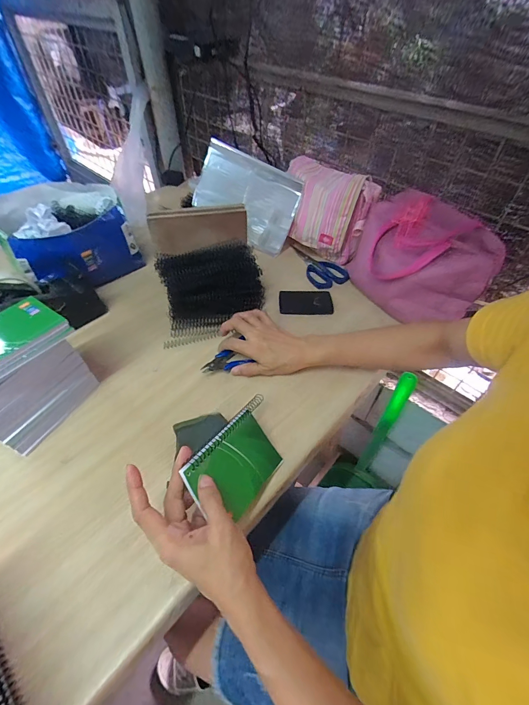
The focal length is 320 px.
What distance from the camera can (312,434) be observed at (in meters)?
0.463

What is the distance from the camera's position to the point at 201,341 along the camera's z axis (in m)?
0.566

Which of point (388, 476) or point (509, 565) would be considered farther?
point (388, 476)

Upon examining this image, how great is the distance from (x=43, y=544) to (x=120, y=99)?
130.0 cm

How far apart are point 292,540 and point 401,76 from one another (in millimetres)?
853

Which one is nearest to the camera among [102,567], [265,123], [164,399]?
[102,567]

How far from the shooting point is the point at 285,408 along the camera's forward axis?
1.588 ft

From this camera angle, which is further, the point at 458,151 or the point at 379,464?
the point at 379,464

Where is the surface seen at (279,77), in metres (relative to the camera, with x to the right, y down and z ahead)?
(0.033, -0.620, 0.727)

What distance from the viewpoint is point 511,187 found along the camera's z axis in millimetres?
575

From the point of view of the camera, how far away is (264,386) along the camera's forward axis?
506 mm

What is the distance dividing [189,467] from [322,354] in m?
0.268

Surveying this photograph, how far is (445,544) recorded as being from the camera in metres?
0.220

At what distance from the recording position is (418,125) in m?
0.605

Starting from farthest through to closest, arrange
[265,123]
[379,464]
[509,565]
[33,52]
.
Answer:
1. [33,52]
2. [379,464]
3. [265,123]
4. [509,565]

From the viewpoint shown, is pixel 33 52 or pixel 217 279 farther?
pixel 33 52

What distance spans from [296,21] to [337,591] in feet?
3.490

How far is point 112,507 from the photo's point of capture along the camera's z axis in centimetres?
38.0

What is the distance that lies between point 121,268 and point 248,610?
0.623m

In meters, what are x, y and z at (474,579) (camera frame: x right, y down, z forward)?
(0.127, 0.137, 0.195)

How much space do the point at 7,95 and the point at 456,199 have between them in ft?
6.556

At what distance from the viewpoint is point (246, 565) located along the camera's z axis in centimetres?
28.0

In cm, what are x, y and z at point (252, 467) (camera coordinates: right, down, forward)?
(-1.4, 13.6, 38.1)
